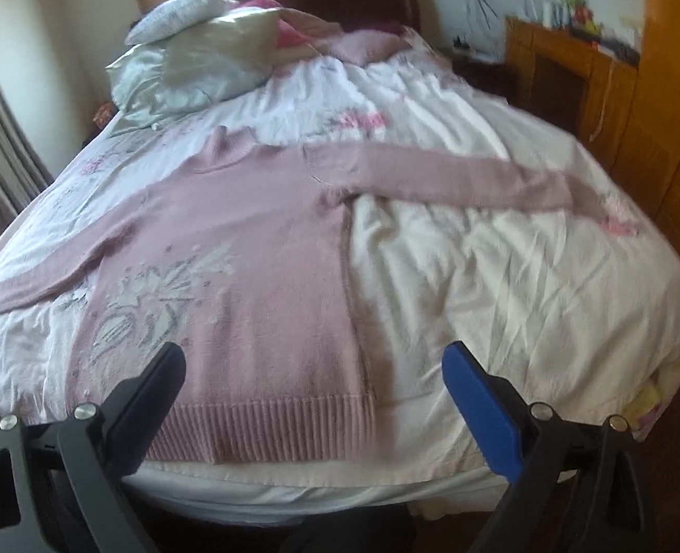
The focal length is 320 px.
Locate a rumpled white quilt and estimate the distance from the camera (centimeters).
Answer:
(520,282), 35.5 centimeters

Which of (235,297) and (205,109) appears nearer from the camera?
(235,297)

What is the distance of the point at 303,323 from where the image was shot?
1.133 feet

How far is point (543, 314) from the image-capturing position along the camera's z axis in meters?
0.325

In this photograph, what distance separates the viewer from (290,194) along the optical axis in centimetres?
49.6

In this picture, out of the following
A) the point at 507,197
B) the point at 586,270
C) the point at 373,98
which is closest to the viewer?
the point at 586,270

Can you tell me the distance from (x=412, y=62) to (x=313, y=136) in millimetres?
748

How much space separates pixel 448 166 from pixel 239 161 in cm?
39.3

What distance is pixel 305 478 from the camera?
0.298 meters

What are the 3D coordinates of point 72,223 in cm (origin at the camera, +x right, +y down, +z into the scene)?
(-62.5, -11.6, 54.4)

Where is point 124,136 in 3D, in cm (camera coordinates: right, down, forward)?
(-77.5, -50.3, 87.5)

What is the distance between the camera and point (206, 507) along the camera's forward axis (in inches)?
12.95

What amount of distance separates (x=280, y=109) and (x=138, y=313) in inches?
25.63

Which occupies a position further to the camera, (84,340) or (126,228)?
(126,228)

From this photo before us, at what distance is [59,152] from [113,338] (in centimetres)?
185.5

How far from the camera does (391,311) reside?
0.351m

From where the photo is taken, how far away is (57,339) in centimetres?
35.7

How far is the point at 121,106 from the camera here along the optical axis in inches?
36.80
